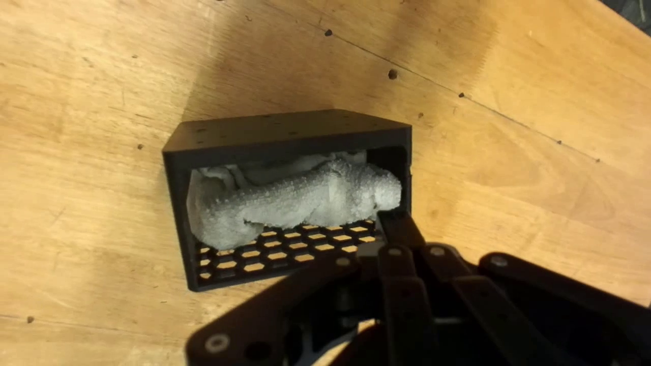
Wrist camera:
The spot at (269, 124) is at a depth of 0.252 m.
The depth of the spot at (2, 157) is 0.271 m.
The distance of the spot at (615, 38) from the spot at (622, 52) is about 0.020 m.
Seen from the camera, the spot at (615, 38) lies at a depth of 0.405 m.
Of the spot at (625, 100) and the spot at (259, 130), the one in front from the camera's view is the spot at (259, 130).
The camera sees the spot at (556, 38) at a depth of 0.384 m.
